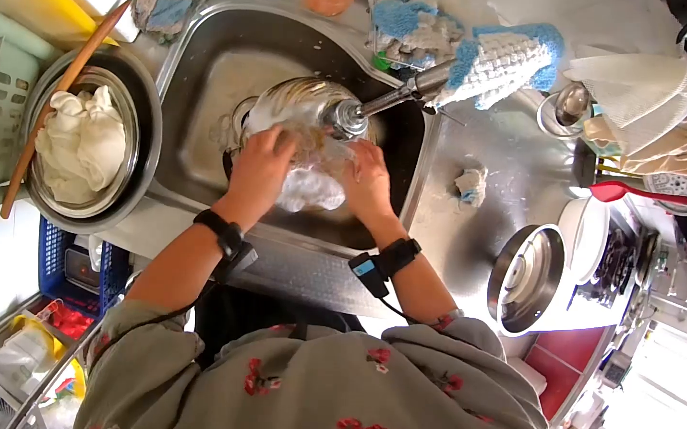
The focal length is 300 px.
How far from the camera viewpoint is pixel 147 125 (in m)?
0.321

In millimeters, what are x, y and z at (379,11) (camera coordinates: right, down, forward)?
(48, -226, 275)

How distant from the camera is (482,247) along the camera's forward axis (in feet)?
1.982

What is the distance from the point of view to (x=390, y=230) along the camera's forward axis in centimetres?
39.6

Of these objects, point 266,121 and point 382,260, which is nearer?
point 382,260

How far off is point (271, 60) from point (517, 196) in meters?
0.661

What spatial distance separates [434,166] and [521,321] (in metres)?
0.427

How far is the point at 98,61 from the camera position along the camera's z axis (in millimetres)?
285

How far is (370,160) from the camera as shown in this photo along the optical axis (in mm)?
422

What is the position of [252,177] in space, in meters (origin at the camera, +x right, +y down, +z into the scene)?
(-0.117, -0.047, 0.366)

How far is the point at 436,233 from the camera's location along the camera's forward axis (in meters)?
0.565

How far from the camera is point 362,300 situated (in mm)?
531

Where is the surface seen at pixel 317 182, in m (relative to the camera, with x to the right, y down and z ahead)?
(-0.045, -0.055, 0.504)

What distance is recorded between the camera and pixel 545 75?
0.770 ft

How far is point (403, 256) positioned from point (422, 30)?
0.285 metres

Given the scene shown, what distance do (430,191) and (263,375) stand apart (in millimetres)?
430

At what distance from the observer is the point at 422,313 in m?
0.385

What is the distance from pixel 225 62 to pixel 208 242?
433mm

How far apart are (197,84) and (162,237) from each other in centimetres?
33.8
